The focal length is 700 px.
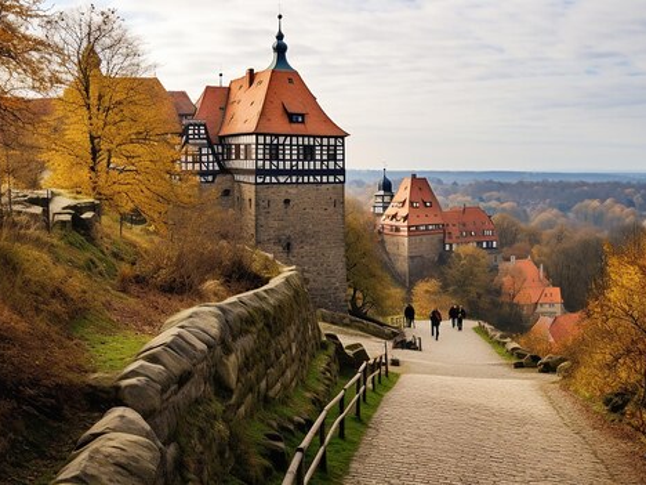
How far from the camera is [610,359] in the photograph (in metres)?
12.5

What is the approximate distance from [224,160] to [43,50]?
90.9 ft

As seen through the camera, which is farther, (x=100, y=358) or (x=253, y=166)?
(x=253, y=166)

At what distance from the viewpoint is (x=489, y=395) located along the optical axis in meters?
15.1

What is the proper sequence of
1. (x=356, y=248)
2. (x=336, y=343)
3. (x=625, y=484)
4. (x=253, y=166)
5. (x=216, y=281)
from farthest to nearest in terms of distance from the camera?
(x=356, y=248) → (x=253, y=166) → (x=336, y=343) → (x=216, y=281) → (x=625, y=484)

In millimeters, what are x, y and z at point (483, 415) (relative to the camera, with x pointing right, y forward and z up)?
(2906, 12786, -3125)

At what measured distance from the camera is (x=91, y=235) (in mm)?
14171

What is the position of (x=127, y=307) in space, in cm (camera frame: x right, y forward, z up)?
(-291, 1028, -97)

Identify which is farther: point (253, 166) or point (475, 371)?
point (253, 166)

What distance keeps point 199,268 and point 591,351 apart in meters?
7.88

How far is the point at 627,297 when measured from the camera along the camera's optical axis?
13852 mm

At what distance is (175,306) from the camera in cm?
1123

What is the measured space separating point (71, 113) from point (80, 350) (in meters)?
16.9

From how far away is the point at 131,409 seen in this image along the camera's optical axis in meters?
5.15

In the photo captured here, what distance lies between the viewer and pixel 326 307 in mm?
37676

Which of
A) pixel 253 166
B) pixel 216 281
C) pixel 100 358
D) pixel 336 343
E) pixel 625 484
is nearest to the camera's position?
pixel 100 358

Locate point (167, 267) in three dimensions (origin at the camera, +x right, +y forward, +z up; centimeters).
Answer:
(-284, 1261, -45)

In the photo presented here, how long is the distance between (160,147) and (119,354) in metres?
17.5

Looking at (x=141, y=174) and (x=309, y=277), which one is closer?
(x=141, y=174)

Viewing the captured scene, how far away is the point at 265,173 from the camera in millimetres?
36180

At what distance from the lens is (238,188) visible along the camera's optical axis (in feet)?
127

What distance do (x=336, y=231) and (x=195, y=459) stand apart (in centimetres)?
3223

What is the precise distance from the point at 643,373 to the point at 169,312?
7.60 metres
